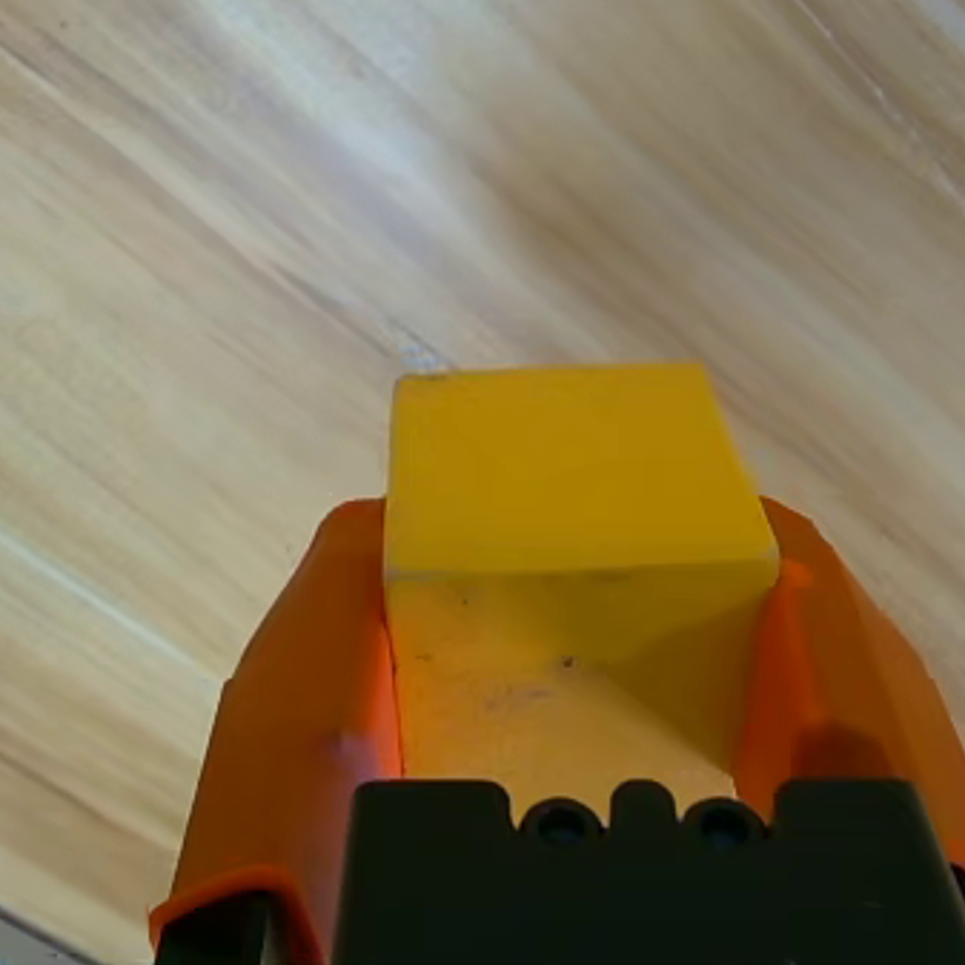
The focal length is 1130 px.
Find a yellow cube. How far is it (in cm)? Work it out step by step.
Position in the image: (582, 548)
Opposite edges: (388, 595), (772, 582)
Span in the image = sqrt((772 - 388)^2 + (595 - 582)^2) = 384 px
True span ≈ 4.1 cm
Distance from the camera = focal length * true span / span in the image = 1130 * 4.1 / 384 = 12.1 cm
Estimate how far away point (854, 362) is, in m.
0.231
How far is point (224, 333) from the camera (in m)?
0.233
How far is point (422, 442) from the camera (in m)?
0.135
